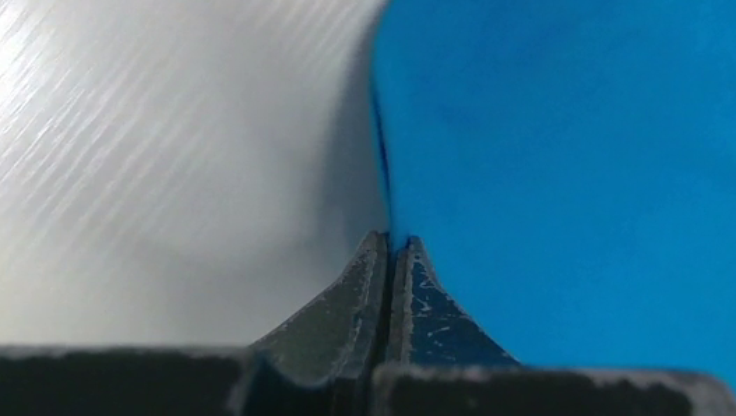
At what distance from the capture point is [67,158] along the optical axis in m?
0.160

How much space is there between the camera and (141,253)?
17.9 centimetres

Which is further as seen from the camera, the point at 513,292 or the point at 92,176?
the point at 513,292

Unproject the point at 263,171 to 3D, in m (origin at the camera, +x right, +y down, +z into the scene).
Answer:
(-0.030, -0.011, 0.180)

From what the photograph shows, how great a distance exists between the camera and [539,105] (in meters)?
0.201

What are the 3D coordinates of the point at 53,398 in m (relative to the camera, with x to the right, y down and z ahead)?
(-0.017, 0.010, 0.035)

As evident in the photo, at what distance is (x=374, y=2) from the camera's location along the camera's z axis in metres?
0.167

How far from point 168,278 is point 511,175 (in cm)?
11.7

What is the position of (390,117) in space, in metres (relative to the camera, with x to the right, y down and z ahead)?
(0.007, -0.028, 0.183)

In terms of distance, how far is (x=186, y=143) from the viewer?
16.9cm

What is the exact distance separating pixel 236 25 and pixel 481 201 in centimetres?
10.1

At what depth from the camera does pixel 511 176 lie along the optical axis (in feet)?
0.690

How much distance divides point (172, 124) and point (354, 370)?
0.113m

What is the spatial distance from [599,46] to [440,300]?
0.140 meters

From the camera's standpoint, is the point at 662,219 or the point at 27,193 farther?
the point at 662,219

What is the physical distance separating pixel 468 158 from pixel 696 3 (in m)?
0.103

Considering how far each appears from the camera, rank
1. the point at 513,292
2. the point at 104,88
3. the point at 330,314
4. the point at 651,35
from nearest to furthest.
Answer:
1. the point at 330,314
2. the point at 104,88
3. the point at 651,35
4. the point at 513,292

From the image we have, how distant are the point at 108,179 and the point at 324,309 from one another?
9.6 centimetres

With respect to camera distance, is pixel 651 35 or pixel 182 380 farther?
pixel 651 35

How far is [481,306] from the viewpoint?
0.760 ft

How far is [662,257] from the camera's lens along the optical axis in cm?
26.0

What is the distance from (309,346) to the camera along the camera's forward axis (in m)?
0.082

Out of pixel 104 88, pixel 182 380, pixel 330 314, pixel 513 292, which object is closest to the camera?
pixel 182 380
